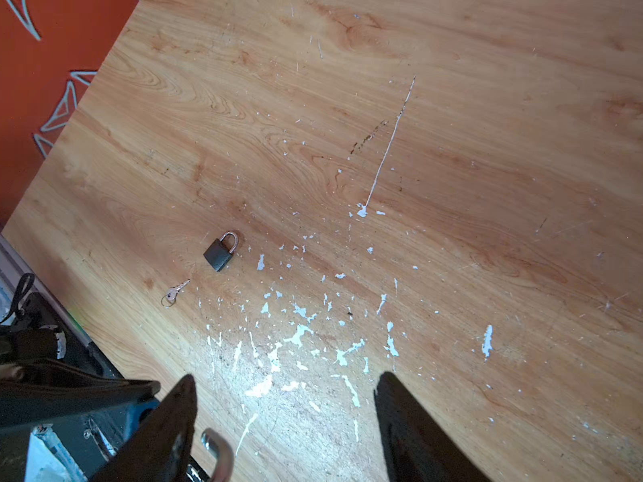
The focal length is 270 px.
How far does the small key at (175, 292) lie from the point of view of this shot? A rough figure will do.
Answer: 357 mm
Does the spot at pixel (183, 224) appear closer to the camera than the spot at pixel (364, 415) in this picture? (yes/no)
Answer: no
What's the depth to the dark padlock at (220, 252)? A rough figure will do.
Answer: 345 mm
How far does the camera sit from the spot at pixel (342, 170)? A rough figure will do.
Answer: 347 mm
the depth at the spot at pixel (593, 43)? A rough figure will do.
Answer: 324 mm
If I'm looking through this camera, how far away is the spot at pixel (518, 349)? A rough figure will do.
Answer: 289 mm
